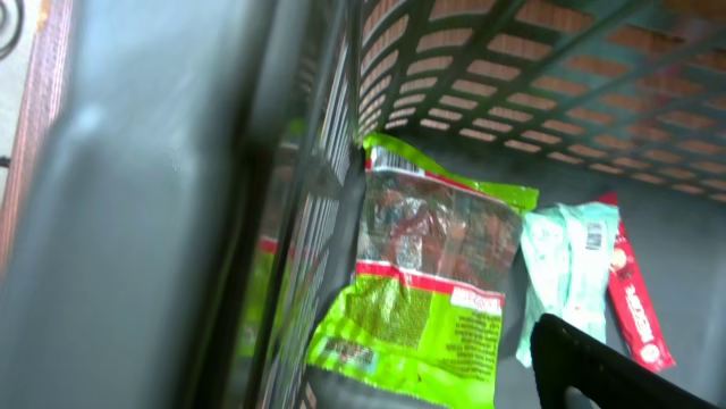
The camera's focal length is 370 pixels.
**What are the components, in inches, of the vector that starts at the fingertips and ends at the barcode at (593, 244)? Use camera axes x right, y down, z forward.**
(7.0, -0.1, 7.3)

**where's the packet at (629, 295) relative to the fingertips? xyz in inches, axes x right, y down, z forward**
(8.7, 1.6, 8.1)

